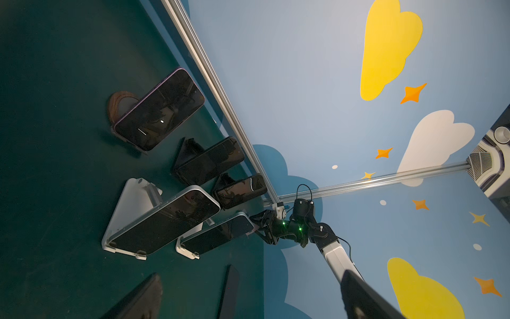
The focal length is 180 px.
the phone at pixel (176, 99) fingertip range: 27.6 centimetres
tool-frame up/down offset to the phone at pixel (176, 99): 5.3 centimetres up
